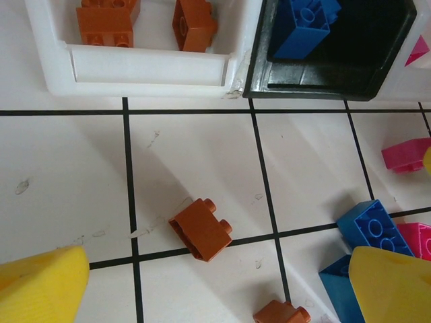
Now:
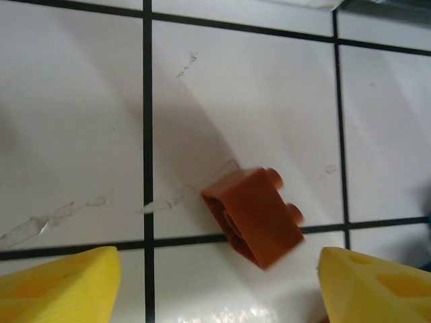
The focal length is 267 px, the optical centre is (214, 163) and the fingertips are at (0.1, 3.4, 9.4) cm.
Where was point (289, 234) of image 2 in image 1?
[222, 238]
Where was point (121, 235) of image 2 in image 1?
[117, 254]
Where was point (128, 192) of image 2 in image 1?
[119, 225]
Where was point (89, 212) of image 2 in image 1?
[94, 241]
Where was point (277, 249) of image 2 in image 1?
[214, 248]
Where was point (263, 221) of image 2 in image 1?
[203, 231]
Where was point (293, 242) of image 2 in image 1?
[224, 242]
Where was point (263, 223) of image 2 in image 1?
[203, 232]
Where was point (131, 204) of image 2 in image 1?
[122, 233]
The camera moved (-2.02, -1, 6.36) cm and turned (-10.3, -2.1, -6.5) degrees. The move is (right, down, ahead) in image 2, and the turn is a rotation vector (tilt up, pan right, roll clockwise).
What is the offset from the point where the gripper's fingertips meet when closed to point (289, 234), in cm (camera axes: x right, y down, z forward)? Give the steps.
Same point in image 1: (222, 238)
Lens distortion: small
Corrected for the turn = (222, 238) rotated by (10.3, 2.1, 6.5) degrees = (226, 189)
Shift in x = 226 - 289 = -63 px
Pixels from centre = 226 - 214 = 12 px
Depth = (focal length * move right - pixels from centre * move ahead) / shift = (267 * (-2.02) - 12 * 6.36) / (-63) = (-539.34 - 76.32) / (-63) = -615.66 / (-63) = 9.8 cm
Right of the camera = (x - centre x) * depth / focal length = (289 - 214) * 9.8 / 267 = 2.8 cm
Down from the camera = (y - centre y) * depth / focal length = (234 - 163) * 9.8 / 267 = 2.6 cm
Offset = (right, down, depth) - fingertips = (2.8, 2.6, 9.8) - (0.1, 3.4, 9.4) = (2.7, -0.8, 0.4) cm
Between the fingers? maybe
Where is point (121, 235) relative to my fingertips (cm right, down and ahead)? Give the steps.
Same point in image 1: (117, 254)
Lens distortion: small
Corrected for the turn = (117, 254) rotated by (10.3, 2.1, 6.5) degrees = (125, 192)
Shift in y = 192 - 235 = -43 px
Pixels from centre = 192 - 163 = 29 px
Depth = (focal length * move down - pixels from centre * move ahead) / shift = (267 * (-1) - 29 * 6.36) / (-43) = (-267 - 184.44) / (-43) = -451.44 / (-43) = 10.5 cm
Right of the camera = (x - centre x) * depth / focal length = (121 - 214) * 10.5 / 267 = -3.7 cm
Down from the camera = (y - centre y) * depth / focal length = (235 - 163) * 10.5 / 267 = 2.8 cm
Offset = (right, down, depth) - fingertips = (-3.7, 2.8, 10.5) - (0.1, 3.4, 9.4) = (-3.8, -0.6, 1.1) cm
Between the fingers? maybe
